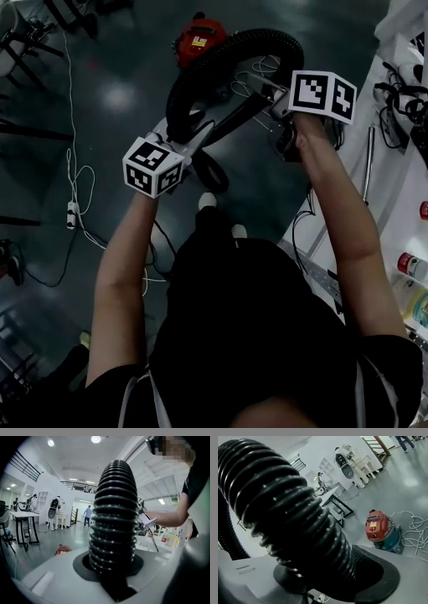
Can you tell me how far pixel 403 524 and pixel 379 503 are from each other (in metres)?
0.72

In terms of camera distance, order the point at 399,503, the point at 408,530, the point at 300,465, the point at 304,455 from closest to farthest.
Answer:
the point at 408,530
the point at 399,503
the point at 304,455
the point at 300,465

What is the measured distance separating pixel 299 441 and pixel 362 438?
18.972 ft

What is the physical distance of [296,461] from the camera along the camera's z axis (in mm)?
4962

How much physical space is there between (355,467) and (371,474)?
0.60 meters

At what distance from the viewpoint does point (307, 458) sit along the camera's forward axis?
411.2 centimetres

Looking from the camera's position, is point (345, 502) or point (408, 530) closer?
point (408, 530)

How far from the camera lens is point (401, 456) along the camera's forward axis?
1321mm

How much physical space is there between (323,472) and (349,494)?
223.3 cm

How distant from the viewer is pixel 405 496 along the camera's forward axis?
0.84 meters

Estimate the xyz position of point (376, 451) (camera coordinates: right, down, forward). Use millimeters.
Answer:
(2588, -3353, 2486)

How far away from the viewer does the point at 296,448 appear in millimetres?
4771

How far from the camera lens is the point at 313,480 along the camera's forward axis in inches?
210.28

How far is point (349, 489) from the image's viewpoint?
3.33 metres

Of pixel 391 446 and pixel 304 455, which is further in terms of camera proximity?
pixel 304 455

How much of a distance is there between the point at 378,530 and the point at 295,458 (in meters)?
6.93

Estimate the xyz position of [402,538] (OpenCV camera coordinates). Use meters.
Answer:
(0.887, 0.264, 0.656)

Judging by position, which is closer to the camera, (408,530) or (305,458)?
(408,530)

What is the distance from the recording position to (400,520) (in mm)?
781

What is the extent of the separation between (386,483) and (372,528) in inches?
63.63

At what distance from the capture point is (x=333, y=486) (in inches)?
152.92

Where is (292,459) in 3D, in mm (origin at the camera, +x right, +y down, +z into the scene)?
(-2507, -4376, 4892)

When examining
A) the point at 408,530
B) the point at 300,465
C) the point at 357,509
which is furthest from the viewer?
the point at 300,465
